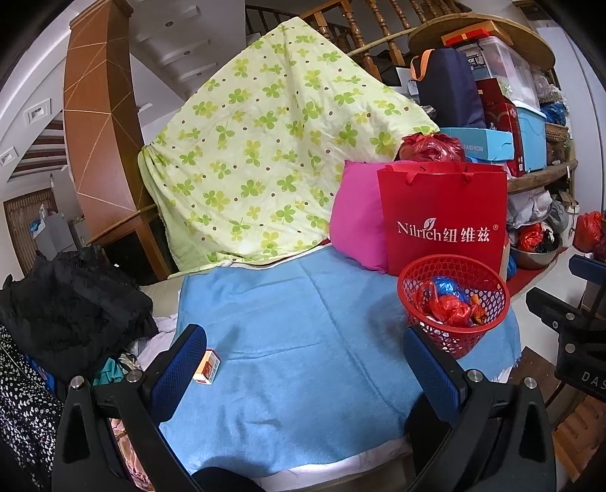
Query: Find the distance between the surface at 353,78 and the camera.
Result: 832 mm
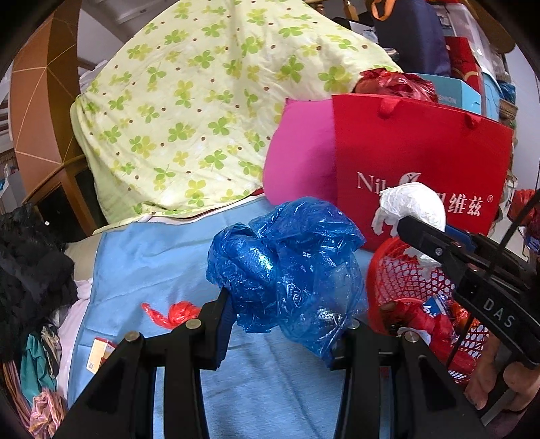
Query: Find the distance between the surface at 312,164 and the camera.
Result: 463 mm
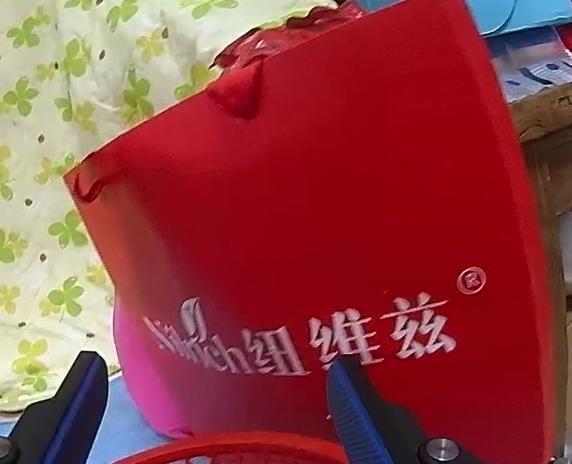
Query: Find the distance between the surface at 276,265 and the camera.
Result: 242 mm
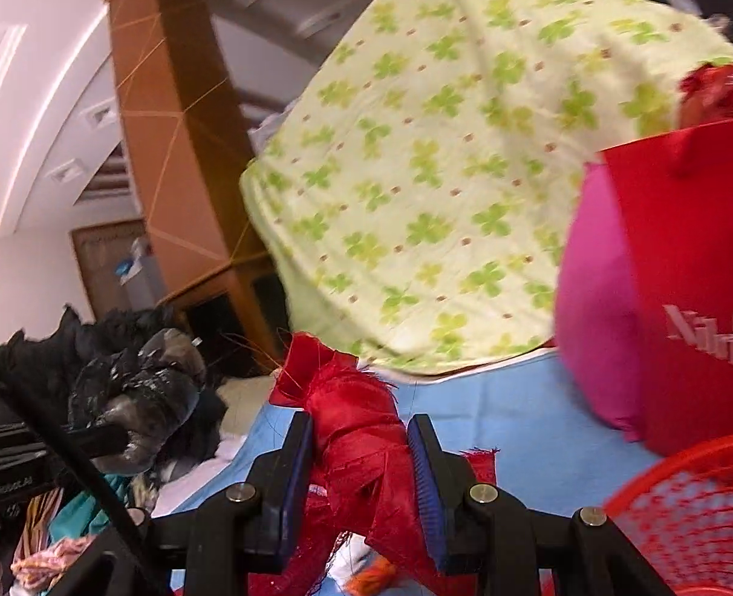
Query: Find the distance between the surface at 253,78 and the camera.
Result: 3101 mm
